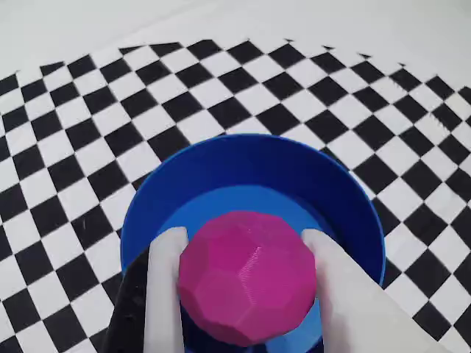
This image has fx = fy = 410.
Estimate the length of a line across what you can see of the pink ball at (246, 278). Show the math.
True span ~ 3.3 cm
Edge pixels: (179, 278), (315, 278)
Span in the image = 315 - 179 = 136 px
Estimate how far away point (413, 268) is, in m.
0.184
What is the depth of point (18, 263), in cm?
16.9
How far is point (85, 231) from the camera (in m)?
0.185
